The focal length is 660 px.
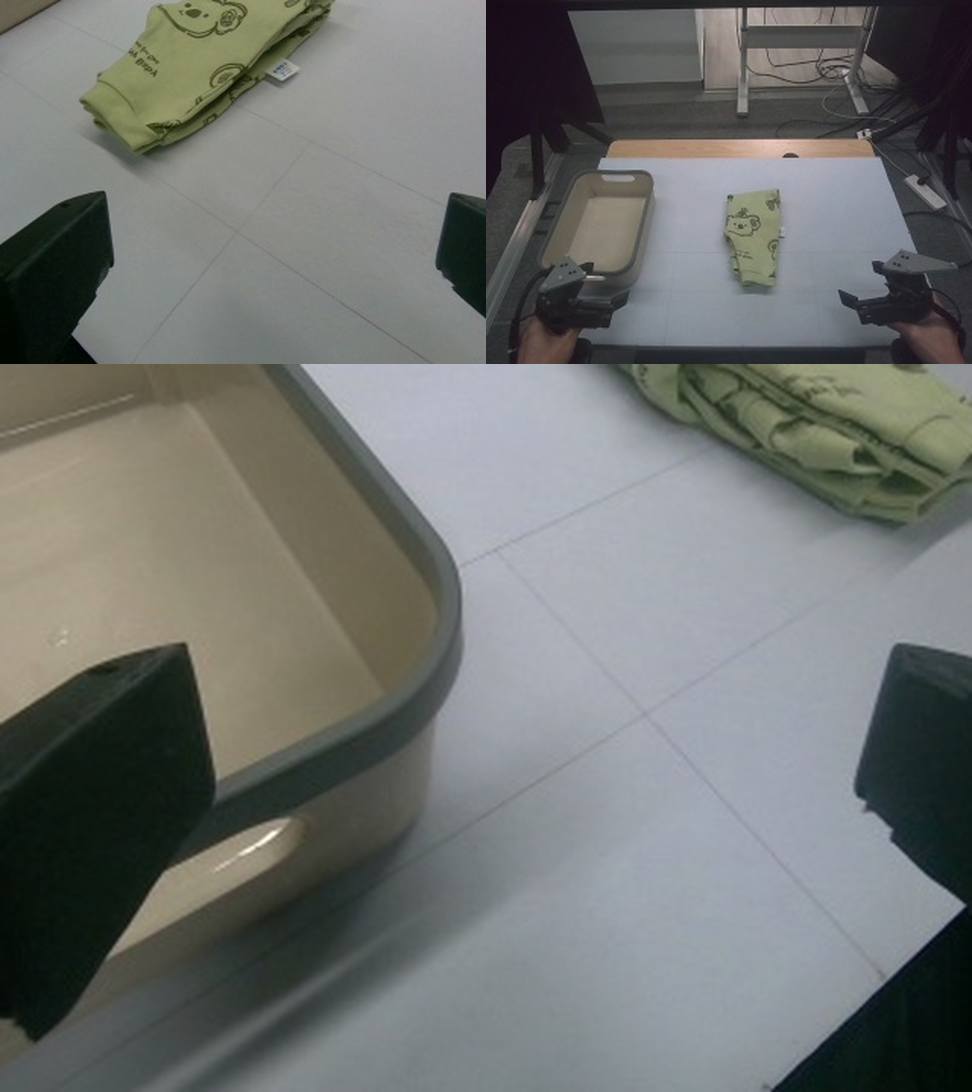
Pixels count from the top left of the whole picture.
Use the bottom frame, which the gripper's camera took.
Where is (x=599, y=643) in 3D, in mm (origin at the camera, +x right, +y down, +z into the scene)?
(43, -31, 246)

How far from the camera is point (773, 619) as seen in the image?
25.6 cm

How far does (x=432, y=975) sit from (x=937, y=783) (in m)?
0.143

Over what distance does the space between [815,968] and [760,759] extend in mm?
69

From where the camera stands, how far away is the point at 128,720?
7.2cm

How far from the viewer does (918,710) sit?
77 mm

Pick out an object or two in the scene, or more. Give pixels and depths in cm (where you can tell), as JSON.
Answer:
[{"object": "cloth", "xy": [830, 435], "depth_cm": 26.9}, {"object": "tub", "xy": [432, 624]}]

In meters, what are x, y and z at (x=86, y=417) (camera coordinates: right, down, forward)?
(-0.176, -0.137, 0.289)

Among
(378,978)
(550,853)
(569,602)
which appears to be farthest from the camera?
(569,602)

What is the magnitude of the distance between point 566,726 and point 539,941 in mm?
73

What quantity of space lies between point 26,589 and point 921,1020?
13.01 inches

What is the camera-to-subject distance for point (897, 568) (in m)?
0.273

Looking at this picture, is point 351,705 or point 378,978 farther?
point 351,705

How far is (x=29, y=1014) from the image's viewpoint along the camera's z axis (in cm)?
5.9

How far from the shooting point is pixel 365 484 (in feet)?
0.526

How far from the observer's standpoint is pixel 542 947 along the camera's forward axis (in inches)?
7.50

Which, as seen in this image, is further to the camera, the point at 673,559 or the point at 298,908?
the point at 673,559

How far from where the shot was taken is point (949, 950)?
7.74 inches
